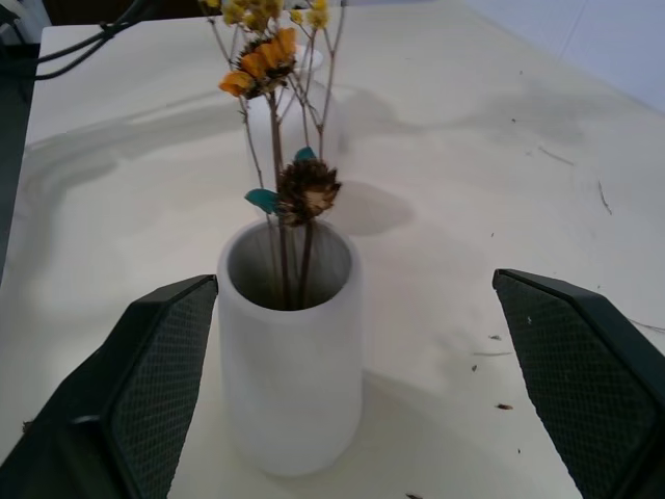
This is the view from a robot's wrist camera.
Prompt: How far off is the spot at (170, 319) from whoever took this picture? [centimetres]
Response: 7.5 cm.

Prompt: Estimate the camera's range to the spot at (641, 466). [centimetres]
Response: 6.0 cm.

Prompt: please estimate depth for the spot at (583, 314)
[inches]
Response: 2.8 in.

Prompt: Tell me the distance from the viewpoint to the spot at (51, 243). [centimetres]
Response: 33.4 cm.

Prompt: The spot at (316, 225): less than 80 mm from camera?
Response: No.

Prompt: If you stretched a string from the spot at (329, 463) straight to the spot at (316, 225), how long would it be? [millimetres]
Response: 130 mm.

